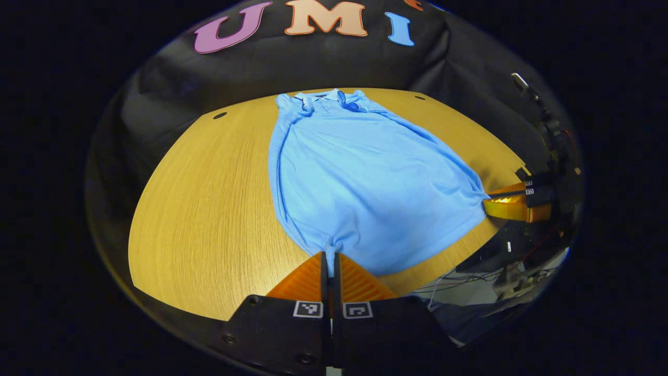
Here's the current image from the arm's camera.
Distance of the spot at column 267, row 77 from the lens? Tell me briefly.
In this image, the depth of the spot at column 267, row 77 is roughly 17.4 in.
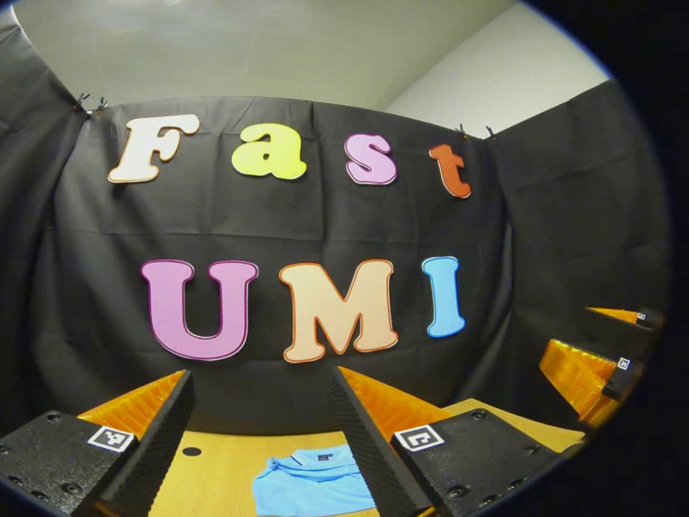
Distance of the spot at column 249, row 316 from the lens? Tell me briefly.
In this image, the depth of the spot at column 249, row 316 is roughly 24.7 in.
